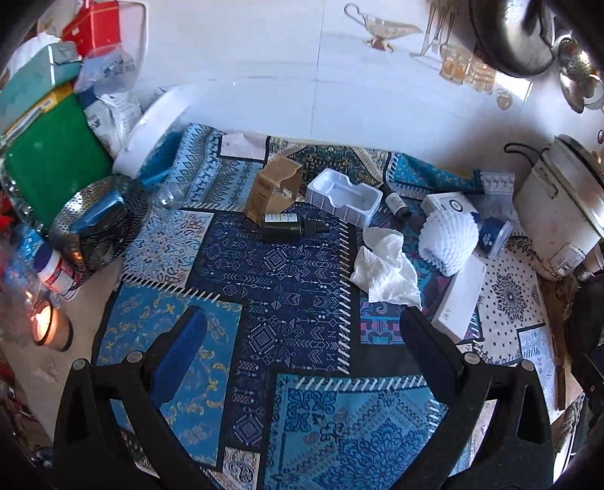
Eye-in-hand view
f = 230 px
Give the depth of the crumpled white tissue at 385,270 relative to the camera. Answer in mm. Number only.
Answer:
267
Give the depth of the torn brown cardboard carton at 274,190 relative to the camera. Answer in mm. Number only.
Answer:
322
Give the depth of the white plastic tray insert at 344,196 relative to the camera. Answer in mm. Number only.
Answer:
377
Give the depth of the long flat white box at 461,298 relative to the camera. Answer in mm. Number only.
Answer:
253
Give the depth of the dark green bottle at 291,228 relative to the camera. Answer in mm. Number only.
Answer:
302
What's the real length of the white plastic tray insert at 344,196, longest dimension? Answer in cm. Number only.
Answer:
11.8
